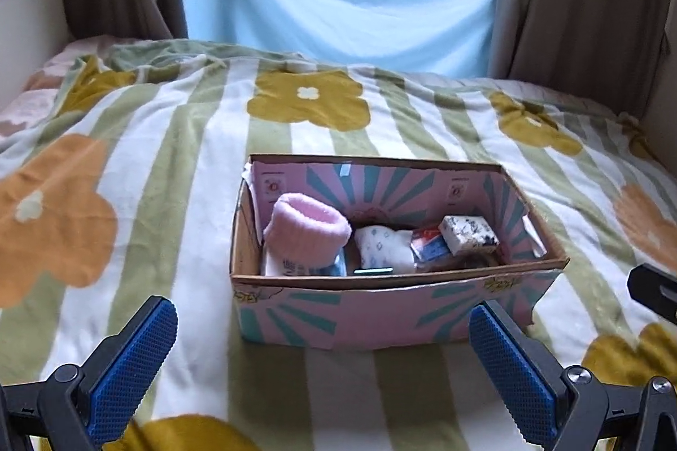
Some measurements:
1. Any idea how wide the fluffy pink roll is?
About 0.073 meters
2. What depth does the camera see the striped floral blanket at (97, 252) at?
About 0.347 meters
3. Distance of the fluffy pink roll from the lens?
About 0.316 meters
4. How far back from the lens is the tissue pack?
About 0.370 meters
